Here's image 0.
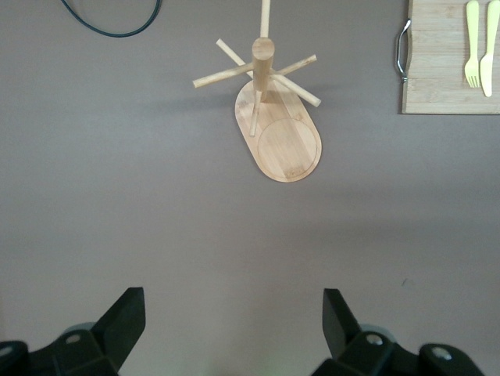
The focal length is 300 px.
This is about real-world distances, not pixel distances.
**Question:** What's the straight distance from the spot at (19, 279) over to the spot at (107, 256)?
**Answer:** 20 cm

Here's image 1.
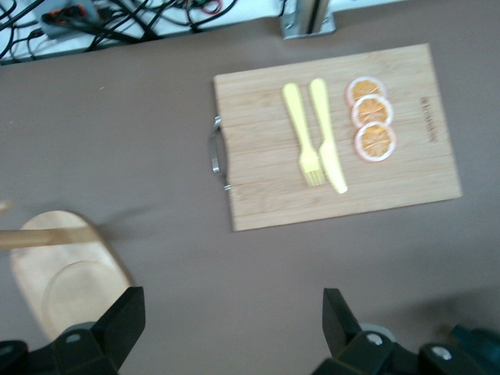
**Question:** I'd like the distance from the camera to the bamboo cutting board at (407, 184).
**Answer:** 43 cm

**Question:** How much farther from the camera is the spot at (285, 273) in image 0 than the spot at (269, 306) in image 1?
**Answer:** 22 cm

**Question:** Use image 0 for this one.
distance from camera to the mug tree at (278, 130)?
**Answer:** 61 cm

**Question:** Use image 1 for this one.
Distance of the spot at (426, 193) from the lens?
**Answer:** 43 cm

